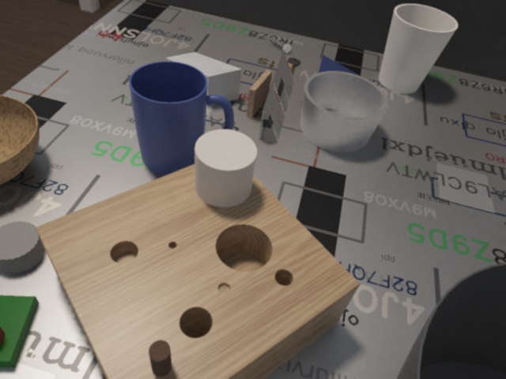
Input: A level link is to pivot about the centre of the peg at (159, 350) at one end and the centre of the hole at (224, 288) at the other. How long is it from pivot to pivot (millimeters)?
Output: About 64 mm
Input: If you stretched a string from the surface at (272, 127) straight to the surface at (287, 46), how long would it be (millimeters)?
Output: About 222 mm
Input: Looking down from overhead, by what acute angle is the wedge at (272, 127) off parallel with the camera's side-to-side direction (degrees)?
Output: About 78°
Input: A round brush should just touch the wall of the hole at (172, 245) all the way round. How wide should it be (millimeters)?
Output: About 6 mm
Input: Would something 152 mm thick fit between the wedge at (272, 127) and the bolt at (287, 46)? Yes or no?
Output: No
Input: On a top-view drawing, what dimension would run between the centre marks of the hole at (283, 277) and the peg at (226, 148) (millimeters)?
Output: About 99 mm
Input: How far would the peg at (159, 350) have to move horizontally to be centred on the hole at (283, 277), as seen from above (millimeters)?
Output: About 101 mm
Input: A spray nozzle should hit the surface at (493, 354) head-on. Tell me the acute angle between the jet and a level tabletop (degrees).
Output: About 10°
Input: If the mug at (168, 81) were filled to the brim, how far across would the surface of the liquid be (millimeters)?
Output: About 71 mm
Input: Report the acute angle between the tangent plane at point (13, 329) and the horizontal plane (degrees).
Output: About 0°
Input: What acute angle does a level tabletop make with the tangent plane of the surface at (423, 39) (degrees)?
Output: About 83°
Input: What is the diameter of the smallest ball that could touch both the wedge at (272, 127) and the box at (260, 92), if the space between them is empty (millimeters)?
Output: About 5 mm
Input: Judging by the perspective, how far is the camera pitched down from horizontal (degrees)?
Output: About 46°
